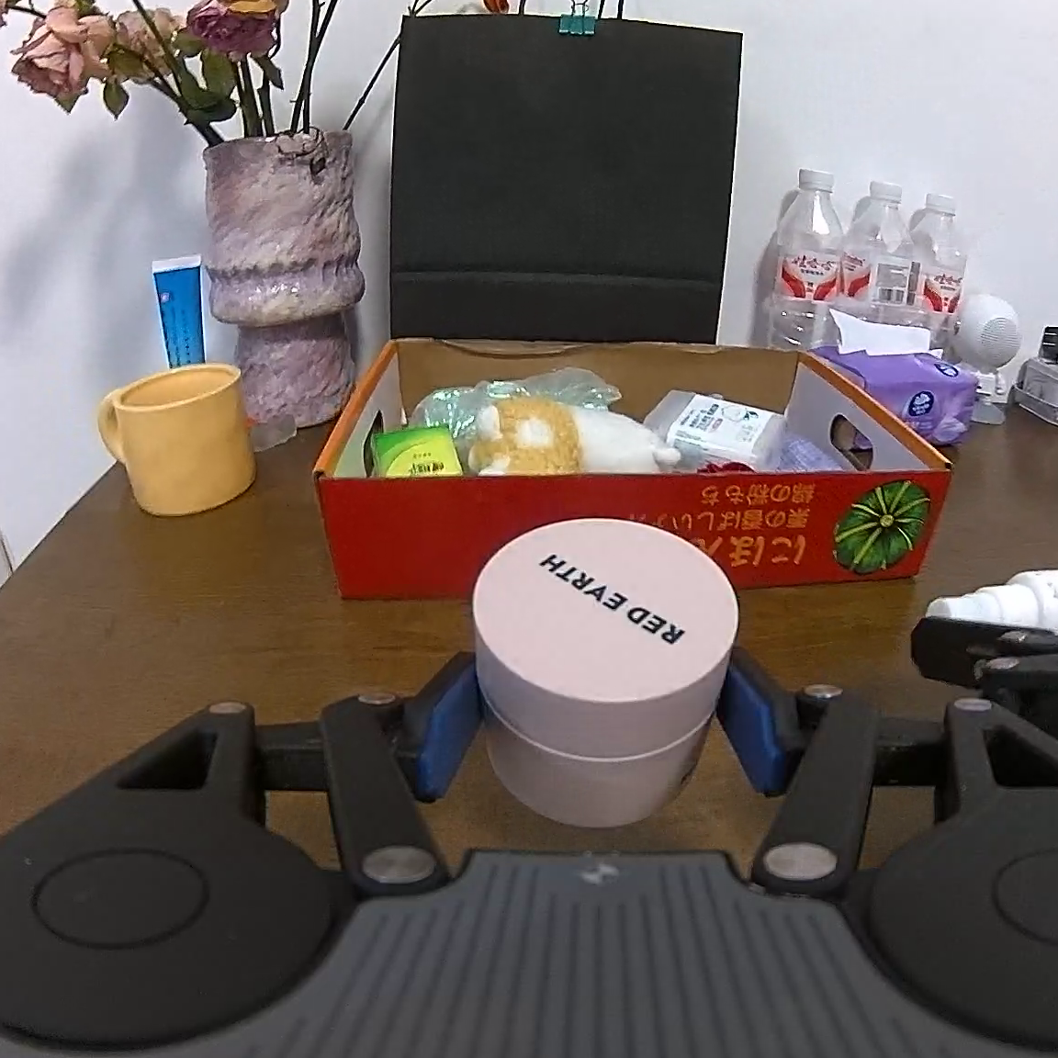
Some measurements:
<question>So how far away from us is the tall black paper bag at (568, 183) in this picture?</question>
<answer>approx. 46 cm</answer>
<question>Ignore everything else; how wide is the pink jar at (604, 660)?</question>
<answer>approx. 5 cm</answer>
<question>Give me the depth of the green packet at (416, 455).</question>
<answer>approx. 40 cm</answer>
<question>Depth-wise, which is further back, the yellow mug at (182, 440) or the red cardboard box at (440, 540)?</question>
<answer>the yellow mug</answer>
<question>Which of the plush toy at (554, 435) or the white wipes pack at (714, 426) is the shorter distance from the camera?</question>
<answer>the plush toy</answer>
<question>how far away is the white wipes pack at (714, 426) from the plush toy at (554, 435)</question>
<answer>approx. 12 cm</answer>
